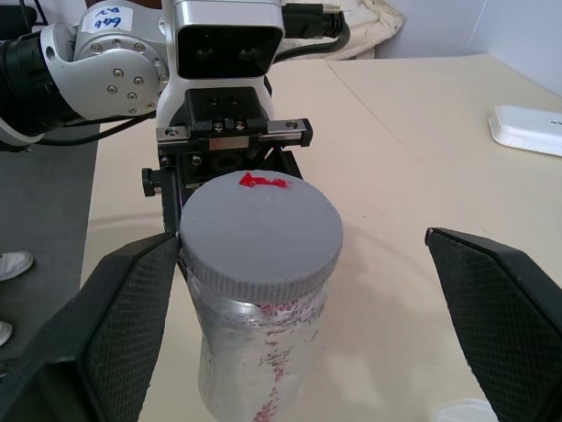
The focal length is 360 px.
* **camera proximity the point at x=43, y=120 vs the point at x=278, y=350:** the point at x=278, y=350
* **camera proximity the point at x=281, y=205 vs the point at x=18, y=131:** the point at x=281, y=205
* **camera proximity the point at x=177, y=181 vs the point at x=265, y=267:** the point at x=265, y=267
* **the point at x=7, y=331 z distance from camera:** 981mm
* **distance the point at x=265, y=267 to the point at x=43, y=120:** 214mm
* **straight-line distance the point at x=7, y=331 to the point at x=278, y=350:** 1183mm
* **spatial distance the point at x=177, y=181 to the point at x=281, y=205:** 85mm
